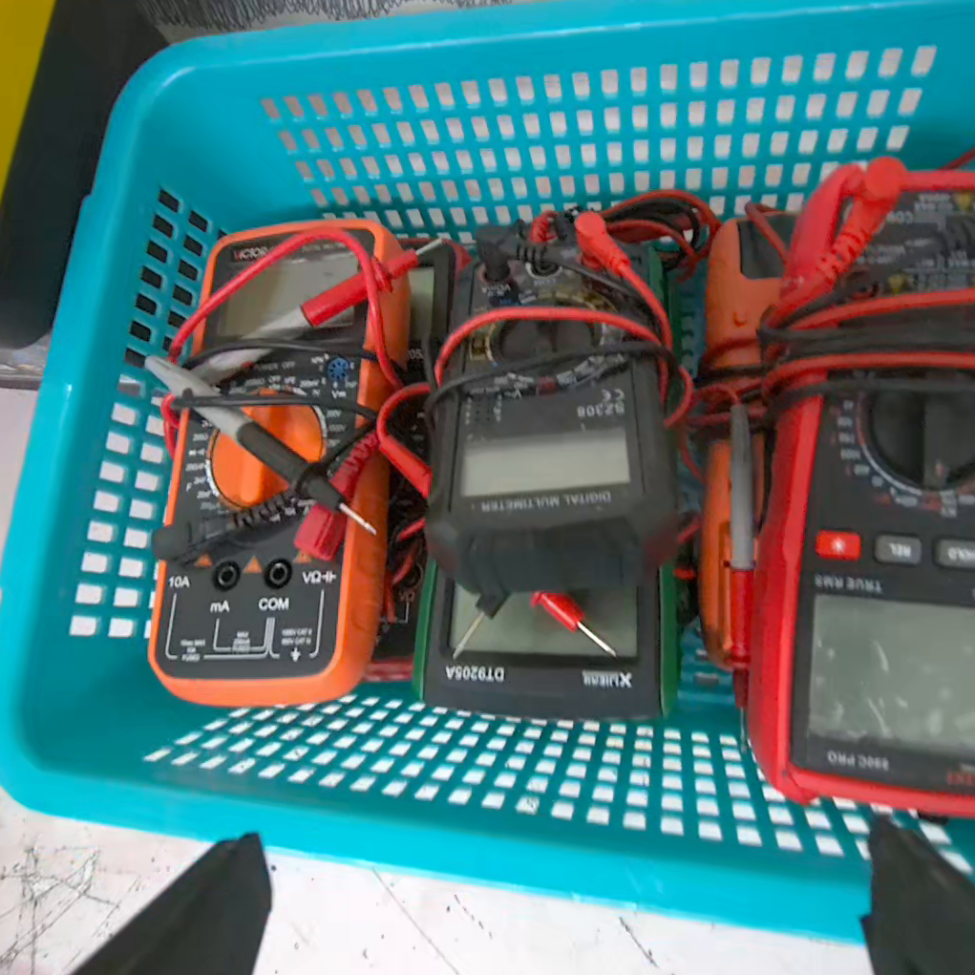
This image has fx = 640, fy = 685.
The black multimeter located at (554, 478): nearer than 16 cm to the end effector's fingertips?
yes
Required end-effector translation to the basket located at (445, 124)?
left by 4.6 cm; up by 10.1 cm; forward by 22.9 cm
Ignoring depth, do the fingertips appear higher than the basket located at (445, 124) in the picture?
no
